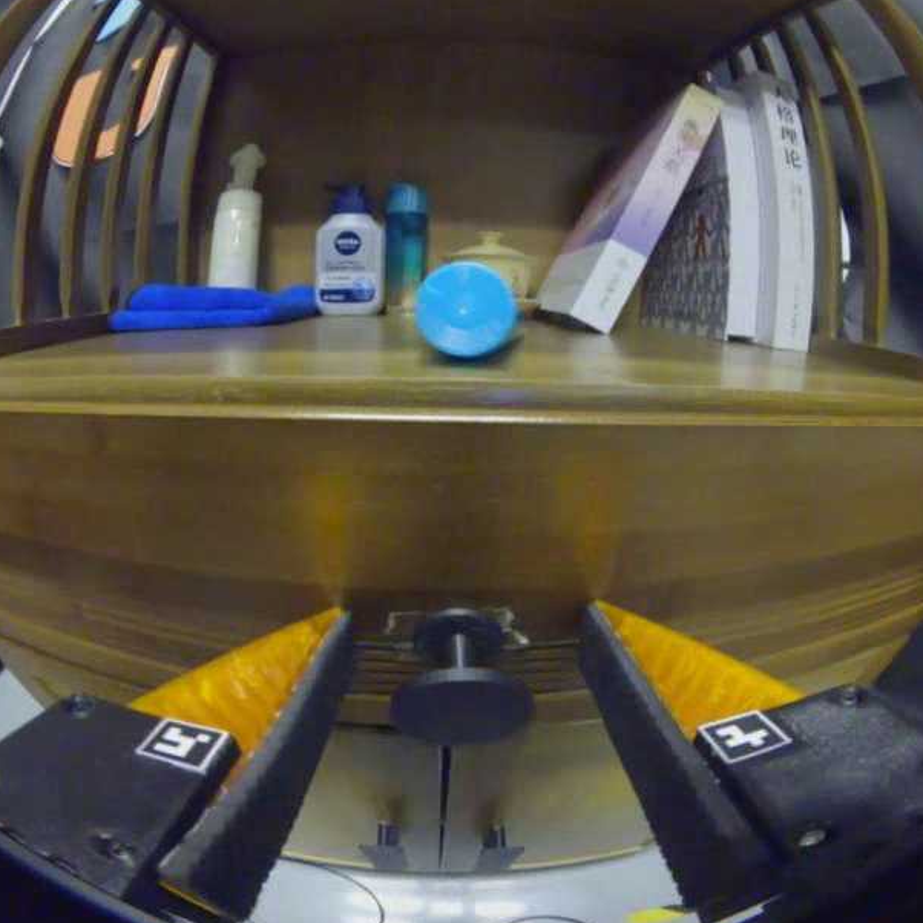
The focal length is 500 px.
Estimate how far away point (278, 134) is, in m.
0.391
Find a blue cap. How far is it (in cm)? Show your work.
Position in the image: (468, 308)
Opposite edges: (416, 309), (517, 309)
Apparent size = 517 − 416 = 101 px
Real size ≈ 3.0 cm
Depth = focal length × real size ÷ apparent size = 500 × 3.0 ÷ 101 = 14.9 cm
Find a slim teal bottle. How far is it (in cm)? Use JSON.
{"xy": [407, 209], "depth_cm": 39.7}
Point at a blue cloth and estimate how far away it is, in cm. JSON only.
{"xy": [187, 312], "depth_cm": 30.3}
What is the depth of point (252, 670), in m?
0.098
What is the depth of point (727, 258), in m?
0.304
